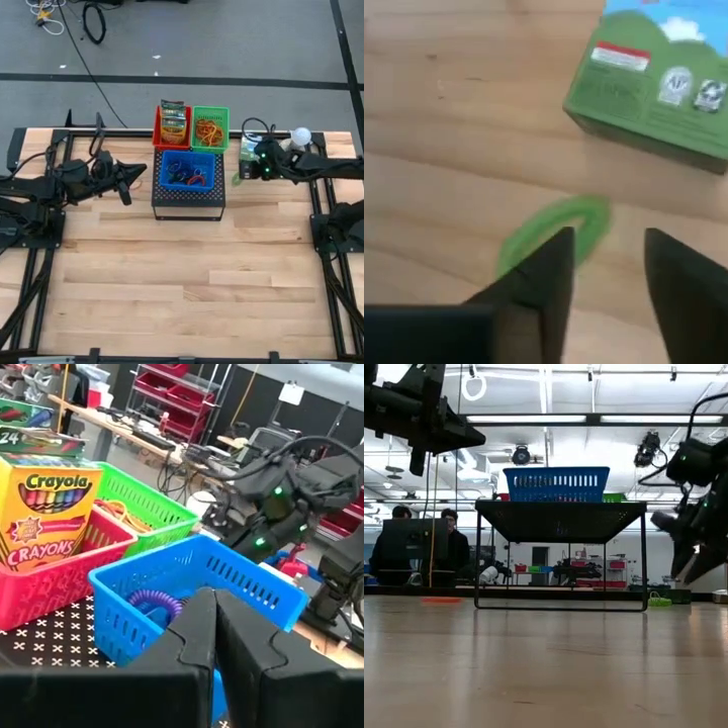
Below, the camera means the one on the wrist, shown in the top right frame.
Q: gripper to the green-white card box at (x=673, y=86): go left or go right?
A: right
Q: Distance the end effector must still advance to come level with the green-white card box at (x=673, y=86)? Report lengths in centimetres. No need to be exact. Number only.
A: 4
